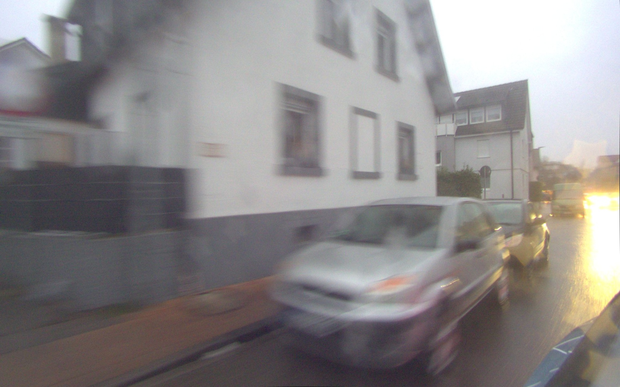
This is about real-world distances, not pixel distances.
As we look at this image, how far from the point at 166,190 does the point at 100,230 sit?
2.88 feet

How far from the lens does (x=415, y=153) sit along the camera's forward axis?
10116 mm

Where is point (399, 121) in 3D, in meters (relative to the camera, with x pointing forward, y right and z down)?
(9.41, 2.74, -1.94)

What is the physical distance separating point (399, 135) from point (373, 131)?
4.50 ft

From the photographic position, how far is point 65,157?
828 cm

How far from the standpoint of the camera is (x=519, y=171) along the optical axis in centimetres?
2421

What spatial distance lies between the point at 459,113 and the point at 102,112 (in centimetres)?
2697

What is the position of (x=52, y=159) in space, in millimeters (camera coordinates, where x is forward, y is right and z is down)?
(8116, -6411, -739)

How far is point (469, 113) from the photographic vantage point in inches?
1057

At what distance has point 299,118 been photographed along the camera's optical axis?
7124 millimetres

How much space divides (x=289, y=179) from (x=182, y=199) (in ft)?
7.08

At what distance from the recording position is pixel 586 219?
64.1ft

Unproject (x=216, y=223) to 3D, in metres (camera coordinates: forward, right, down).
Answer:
(4.83, -1.35, 0.49)

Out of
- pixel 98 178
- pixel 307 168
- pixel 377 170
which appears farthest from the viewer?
pixel 377 170

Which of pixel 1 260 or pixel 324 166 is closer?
pixel 1 260

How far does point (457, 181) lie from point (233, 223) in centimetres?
1447

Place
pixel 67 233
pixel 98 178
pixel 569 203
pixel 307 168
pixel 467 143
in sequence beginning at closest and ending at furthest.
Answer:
pixel 98 178
pixel 67 233
pixel 307 168
pixel 569 203
pixel 467 143

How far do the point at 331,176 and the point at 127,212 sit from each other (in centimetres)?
419

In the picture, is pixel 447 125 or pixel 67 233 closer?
pixel 67 233

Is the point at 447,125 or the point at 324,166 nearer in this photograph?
the point at 324,166

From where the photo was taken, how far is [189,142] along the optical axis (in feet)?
15.9

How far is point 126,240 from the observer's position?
12.8ft

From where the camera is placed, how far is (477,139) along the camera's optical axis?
25.9 m
